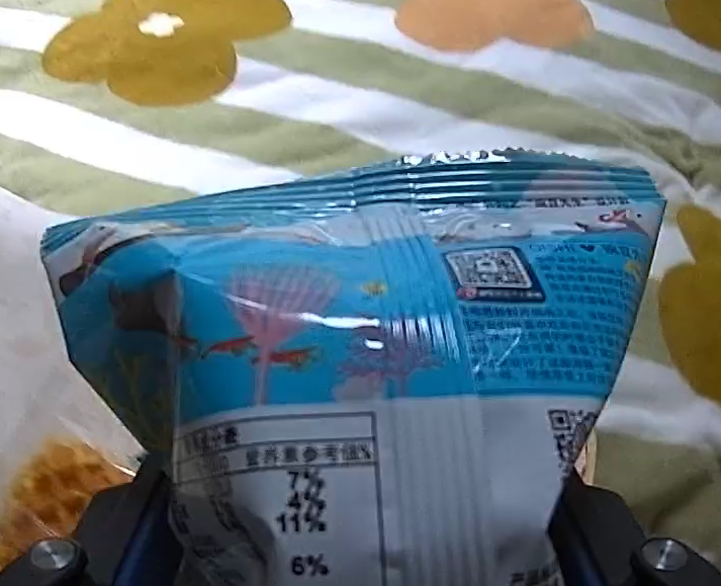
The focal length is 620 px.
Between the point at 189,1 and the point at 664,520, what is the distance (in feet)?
2.426

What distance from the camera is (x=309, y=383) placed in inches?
3.08

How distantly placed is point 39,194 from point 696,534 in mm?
618

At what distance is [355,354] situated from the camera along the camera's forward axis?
0.080m

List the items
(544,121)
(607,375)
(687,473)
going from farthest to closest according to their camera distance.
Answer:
(544,121)
(687,473)
(607,375)

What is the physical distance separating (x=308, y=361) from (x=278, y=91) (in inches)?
23.12

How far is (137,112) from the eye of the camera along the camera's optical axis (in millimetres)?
598

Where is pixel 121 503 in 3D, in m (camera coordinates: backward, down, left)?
(-0.088, 0.033, 0.037)

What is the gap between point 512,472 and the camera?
3.14 inches

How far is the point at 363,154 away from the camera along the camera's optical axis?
22.73 inches

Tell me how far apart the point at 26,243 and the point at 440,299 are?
29.0 cm

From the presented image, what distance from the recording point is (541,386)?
0.282 feet

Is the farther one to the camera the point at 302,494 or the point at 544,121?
the point at 544,121

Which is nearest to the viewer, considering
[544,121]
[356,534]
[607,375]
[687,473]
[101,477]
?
[356,534]

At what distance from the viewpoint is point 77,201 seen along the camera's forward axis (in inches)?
20.63

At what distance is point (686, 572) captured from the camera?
0.231ft

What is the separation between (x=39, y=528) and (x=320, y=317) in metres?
0.184

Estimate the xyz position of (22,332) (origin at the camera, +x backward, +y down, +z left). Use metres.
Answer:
(-0.276, 0.021, 0.168)

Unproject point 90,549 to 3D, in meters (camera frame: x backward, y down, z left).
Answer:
(-0.078, 0.037, 0.039)

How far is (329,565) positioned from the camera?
0.232 ft

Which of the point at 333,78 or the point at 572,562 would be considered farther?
the point at 333,78

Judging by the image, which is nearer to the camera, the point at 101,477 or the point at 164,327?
the point at 164,327

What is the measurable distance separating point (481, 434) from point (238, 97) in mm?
598
